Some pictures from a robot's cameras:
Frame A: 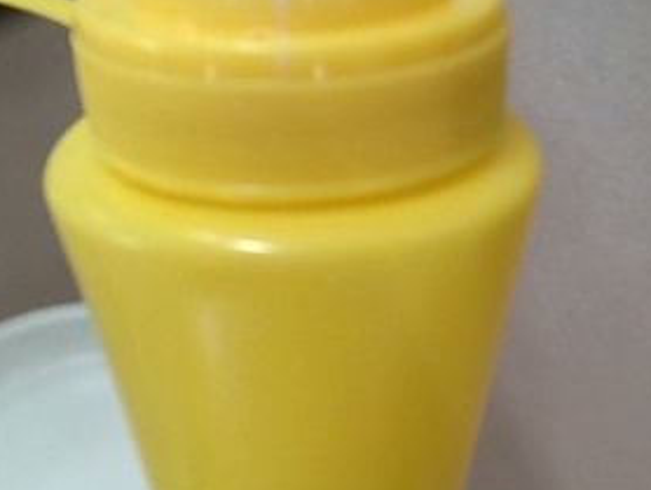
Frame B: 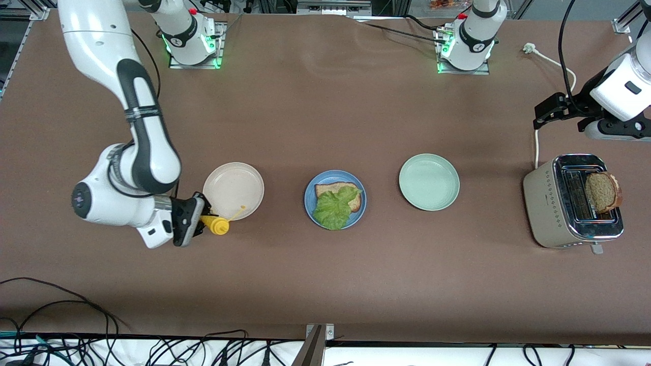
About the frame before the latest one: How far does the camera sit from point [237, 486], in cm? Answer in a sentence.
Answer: The camera is 7.4 cm from point [237, 486].
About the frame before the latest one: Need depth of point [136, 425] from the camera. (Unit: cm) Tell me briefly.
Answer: About 8.0 cm.
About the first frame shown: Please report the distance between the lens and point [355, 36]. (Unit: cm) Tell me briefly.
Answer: Somewhere near 6.5 cm.
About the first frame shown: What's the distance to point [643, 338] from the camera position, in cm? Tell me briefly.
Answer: Estimated at 24.5 cm.
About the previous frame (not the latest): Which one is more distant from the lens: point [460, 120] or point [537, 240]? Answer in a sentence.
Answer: Point [537, 240] is the more distant one.
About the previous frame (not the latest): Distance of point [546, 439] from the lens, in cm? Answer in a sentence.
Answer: It's 24.7 cm away.
